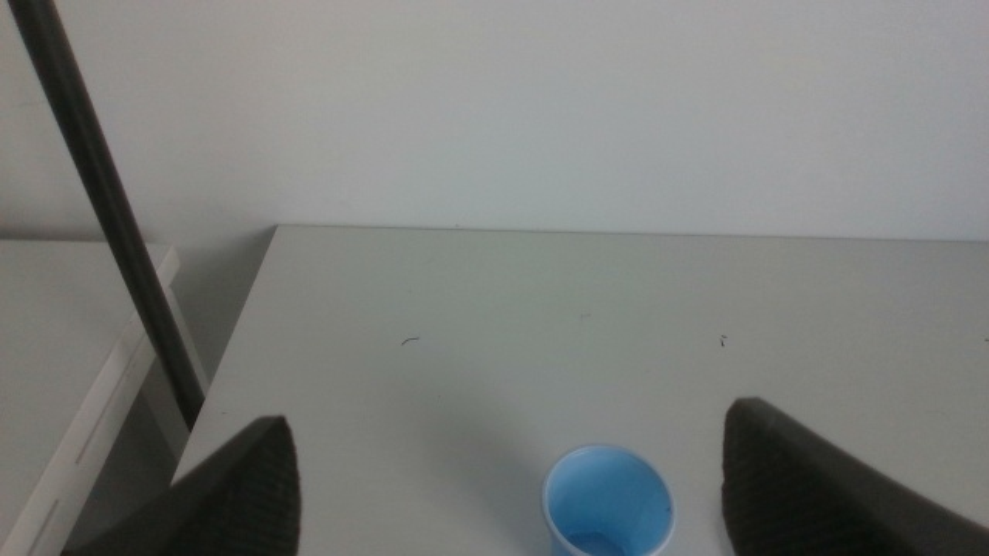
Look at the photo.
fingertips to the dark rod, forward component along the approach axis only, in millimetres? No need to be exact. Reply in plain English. It's 300 millimetres.
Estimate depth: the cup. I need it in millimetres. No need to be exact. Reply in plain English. 441 millimetres from the camera.
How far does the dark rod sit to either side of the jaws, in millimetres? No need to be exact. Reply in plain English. 247 millimetres to the left, more or less.
